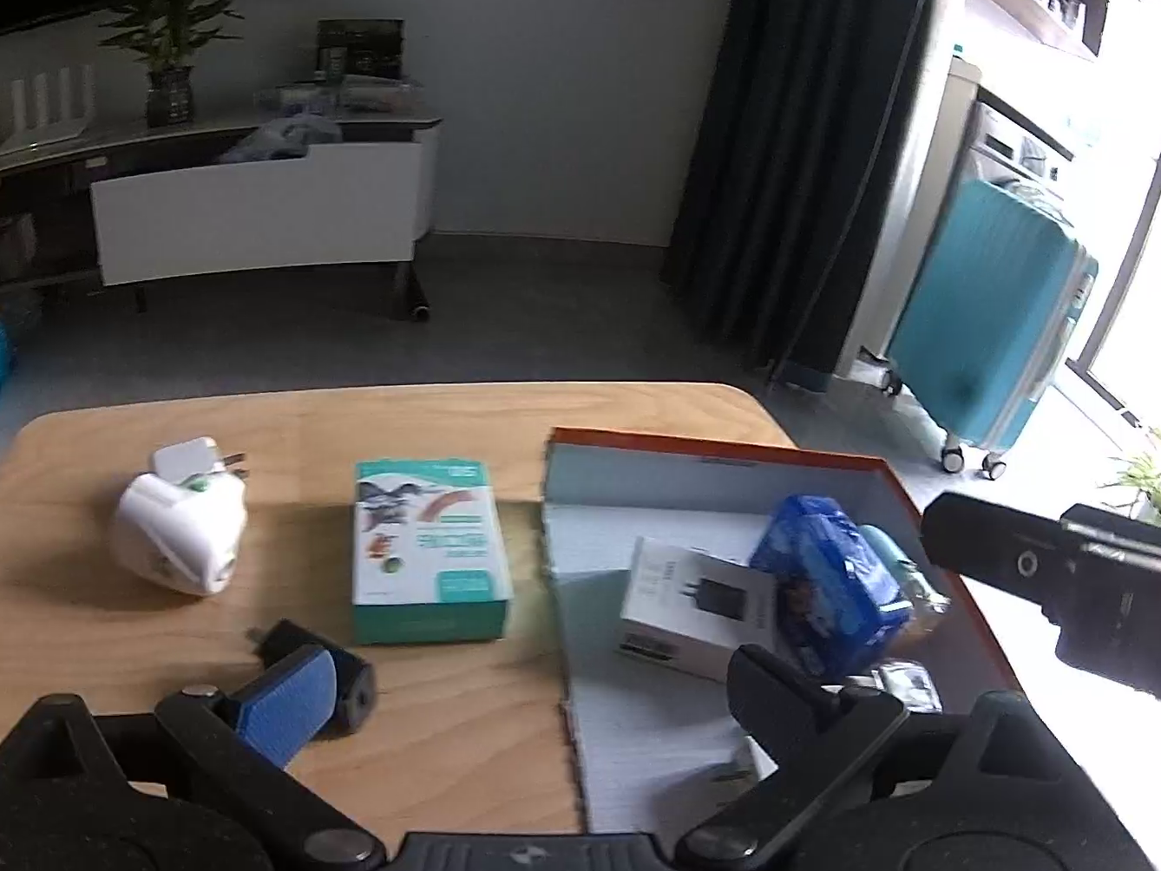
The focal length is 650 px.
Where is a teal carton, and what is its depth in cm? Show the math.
Position in the image: (433, 555)
Opposite edges: (352, 553), (504, 549)
Size in pixels = √((504 − 352)² + (553 − 549)²) = 152 px
Physical size ≈ 6.9 cm
Depth = focal length × physical size / size in pixels = 650 × 6.9 / 152 = 29.5 cm
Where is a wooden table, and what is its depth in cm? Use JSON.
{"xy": [103, 451], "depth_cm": 35.1}
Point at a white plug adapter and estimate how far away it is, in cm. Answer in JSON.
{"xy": [186, 533], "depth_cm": 26.1}
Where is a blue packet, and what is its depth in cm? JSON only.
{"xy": [832, 581], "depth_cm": 28.3}
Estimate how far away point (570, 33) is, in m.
1.190
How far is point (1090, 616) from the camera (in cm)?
8.2
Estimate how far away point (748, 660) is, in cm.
12.8
